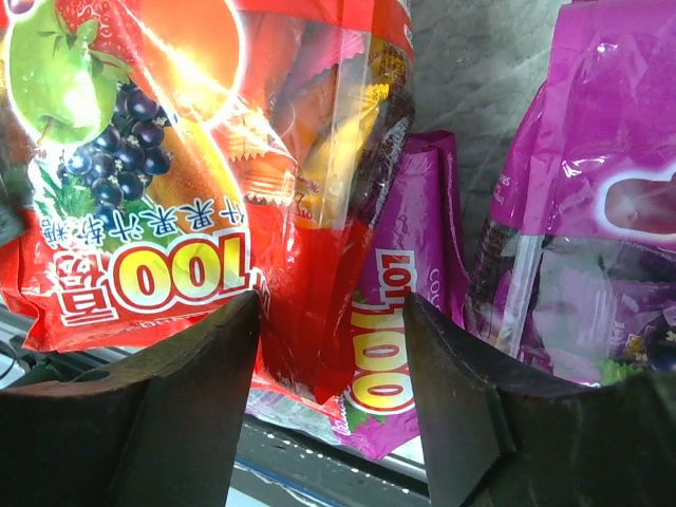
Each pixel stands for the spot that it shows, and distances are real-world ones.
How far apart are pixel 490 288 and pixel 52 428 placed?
12.0 cm

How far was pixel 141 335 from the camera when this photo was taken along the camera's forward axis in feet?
0.50

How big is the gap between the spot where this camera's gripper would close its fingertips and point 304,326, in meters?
0.03

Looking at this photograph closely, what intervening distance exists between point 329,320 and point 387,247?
0.04m

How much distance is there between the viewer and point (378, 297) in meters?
0.16

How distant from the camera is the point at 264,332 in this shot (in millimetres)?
136

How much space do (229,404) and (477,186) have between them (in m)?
0.13

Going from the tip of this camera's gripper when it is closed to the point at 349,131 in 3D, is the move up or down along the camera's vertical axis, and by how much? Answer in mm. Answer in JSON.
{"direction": "up", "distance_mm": 50}

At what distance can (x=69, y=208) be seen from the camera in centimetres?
14.0

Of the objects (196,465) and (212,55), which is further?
(212,55)

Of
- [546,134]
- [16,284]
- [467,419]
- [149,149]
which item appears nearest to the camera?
[467,419]

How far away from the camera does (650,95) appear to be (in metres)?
0.09

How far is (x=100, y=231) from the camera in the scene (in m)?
0.14

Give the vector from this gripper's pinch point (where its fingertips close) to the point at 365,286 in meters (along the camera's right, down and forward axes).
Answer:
(0.013, -0.005, 0.007)

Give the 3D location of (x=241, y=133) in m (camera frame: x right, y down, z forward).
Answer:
(-0.030, -0.034, 0.120)

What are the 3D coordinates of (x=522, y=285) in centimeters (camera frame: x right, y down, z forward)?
(5.4, 1.1, 12.7)

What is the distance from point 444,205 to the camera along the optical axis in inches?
5.93

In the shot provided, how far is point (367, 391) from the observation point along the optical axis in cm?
16.9

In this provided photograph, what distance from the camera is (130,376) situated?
0.242 ft

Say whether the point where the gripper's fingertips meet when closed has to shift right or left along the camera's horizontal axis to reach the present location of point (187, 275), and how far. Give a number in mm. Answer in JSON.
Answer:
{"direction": "left", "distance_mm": 49}

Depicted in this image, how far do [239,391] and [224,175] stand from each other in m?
0.07

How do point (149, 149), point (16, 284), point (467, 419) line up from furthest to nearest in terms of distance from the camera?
point (16, 284)
point (149, 149)
point (467, 419)

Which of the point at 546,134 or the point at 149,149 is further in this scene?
the point at 149,149

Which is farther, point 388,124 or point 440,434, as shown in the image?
point 388,124

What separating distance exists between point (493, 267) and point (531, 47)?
0.08 m

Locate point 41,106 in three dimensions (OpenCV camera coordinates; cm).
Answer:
(-10.0, -4.8, 13.5)

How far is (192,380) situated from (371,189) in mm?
68
